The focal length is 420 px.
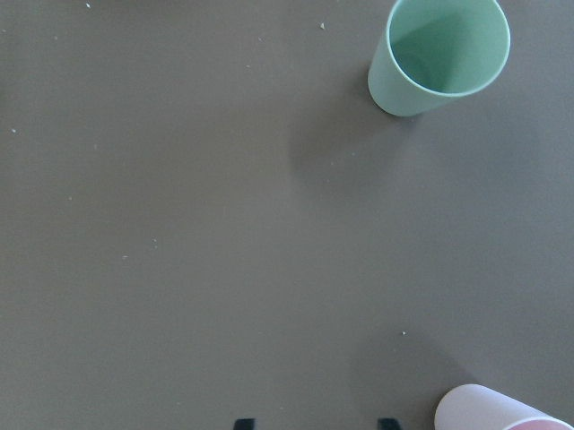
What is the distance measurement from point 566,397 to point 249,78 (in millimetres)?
358

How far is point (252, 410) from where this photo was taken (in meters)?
0.315

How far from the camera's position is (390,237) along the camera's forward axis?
326 mm

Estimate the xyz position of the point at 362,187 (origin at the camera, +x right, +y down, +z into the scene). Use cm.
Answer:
(5.9, -2.3, 32.6)

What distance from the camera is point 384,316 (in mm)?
324

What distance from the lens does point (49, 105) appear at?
31.1cm

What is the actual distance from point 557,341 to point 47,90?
0.443m

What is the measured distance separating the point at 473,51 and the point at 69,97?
293 millimetres

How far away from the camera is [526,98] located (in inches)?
13.33

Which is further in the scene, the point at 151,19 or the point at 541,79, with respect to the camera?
the point at 541,79

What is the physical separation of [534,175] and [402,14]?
0.169 m

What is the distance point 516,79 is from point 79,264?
0.372 meters

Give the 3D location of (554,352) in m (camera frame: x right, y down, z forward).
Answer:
(0.215, 0.109, 0.333)

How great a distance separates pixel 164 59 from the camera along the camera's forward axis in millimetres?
318

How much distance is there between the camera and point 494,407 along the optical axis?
0.271 meters

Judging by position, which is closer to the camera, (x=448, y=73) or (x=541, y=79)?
(x=448, y=73)

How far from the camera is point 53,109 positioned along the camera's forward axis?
31.1 centimetres

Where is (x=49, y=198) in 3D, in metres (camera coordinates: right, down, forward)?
(-0.176, -0.014, 0.309)

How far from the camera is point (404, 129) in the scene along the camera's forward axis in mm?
330

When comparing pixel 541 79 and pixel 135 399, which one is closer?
pixel 135 399

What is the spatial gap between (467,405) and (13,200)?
359 millimetres
